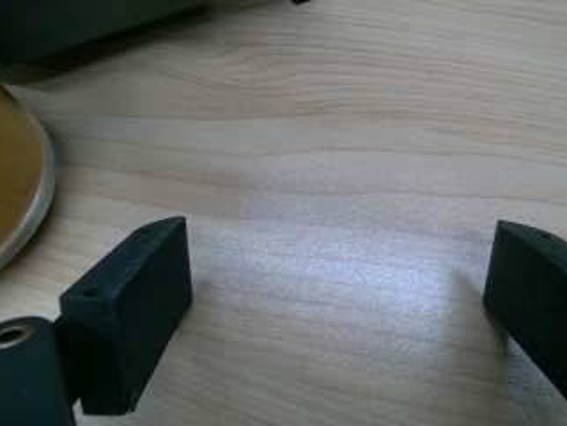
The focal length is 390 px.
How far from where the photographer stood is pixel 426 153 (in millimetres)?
99

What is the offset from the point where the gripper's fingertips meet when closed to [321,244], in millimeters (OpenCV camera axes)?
(-6, 1, -25)

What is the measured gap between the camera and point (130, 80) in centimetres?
11.4

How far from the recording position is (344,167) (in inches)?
3.83

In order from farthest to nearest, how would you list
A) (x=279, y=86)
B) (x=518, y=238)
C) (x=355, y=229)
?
(x=279, y=86)
(x=355, y=229)
(x=518, y=238)

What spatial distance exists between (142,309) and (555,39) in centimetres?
14.5

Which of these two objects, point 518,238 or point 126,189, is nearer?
point 518,238

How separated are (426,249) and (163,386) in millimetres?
61

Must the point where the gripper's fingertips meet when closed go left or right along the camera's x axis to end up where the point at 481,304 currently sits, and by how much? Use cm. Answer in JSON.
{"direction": "right", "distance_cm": 2.7}

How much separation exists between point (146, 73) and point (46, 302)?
69 millimetres

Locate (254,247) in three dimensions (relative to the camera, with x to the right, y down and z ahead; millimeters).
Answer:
(-6, 8, 87)

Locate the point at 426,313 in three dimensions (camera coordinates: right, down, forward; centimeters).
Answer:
(3.0, 2.1, 7.9)

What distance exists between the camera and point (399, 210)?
9.1cm

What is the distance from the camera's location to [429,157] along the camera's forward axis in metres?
0.098

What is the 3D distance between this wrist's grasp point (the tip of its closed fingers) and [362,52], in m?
0.058

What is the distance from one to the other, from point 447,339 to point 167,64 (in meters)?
0.106

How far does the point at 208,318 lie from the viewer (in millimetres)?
80

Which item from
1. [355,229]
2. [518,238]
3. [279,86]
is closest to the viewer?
[518,238]

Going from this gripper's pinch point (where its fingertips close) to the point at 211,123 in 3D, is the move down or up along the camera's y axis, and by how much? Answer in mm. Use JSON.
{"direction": "up", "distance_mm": 31}

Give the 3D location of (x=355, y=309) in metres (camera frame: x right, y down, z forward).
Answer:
(0.015, 0.020, 0.080)

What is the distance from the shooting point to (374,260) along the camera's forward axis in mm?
85

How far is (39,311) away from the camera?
82 mm

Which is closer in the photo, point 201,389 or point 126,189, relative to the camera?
point 201,389

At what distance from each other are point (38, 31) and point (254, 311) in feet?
0.283

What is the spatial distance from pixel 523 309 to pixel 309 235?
45 mm

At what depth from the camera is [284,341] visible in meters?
0.077

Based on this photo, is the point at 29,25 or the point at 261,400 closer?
the point at 261,400
